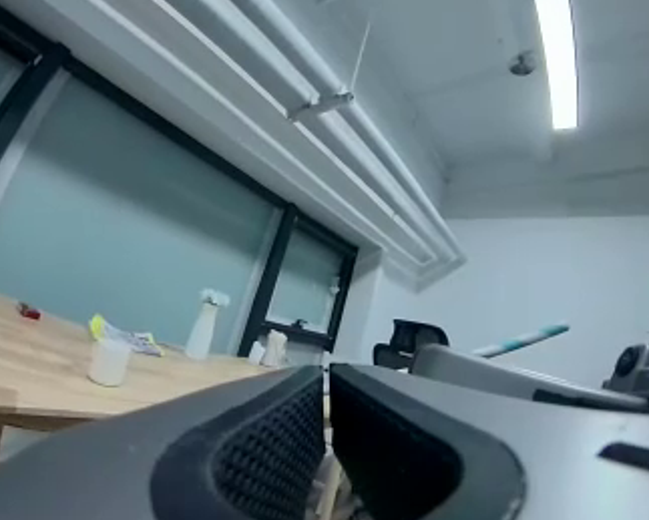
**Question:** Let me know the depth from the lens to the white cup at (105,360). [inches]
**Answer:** 22.9in.

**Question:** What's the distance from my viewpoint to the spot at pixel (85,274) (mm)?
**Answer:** Around 1214mm.

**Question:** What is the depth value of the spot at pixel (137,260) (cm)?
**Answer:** The depth is 140.9cm.

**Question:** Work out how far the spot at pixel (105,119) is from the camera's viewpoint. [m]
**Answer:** Its depth is about 1.179m.

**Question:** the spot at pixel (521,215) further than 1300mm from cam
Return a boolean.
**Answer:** True

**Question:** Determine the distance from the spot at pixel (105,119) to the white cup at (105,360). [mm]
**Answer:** Roughly 1233mm in a straight line.

